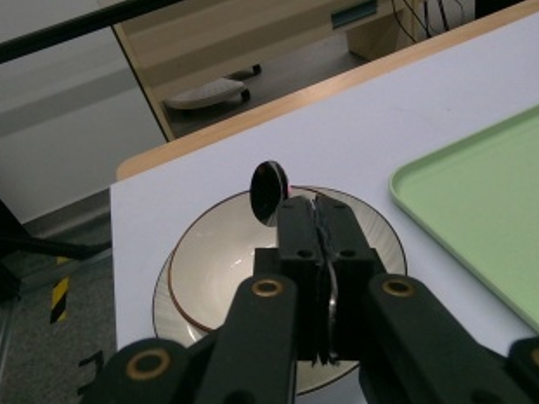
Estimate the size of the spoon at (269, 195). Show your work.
Physical span ≈ 3.4 cm
Edges: (269, 162), (269, 224)
Span in pixels = 224 − 162 = 62 px
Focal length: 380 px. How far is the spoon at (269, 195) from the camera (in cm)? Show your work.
Distance from the camera = focal length × physical span ÷ span in pixels = 380 × 3.4 ÷ 62 = 20.8 cm
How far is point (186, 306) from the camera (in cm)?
21.7
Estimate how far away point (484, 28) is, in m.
0.60
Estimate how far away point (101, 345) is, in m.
1.01
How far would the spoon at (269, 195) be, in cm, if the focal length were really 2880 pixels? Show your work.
Distance from the camera = focal length × physical span ÷ span in pixels = 2880 × 3.4 ÷ 62 = 157.9 cm
